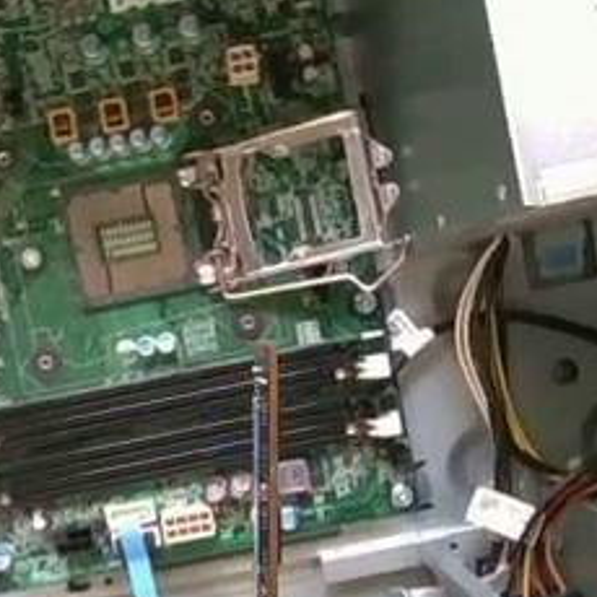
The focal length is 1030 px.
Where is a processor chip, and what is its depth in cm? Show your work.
Pixel: (125, 227)
Edges: (119, 188), (140, 297)
Apparent size = √((140 − 119)² + (297 − 188)²) = 111 px
True size ≈ 4.0 cm
Distance = focal length × true size ÷ apparent size = 1030 × 4.0 ÷ 111 = 37.1 cm
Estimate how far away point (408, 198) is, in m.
0.337
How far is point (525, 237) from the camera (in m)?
0.379
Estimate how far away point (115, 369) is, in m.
0.374
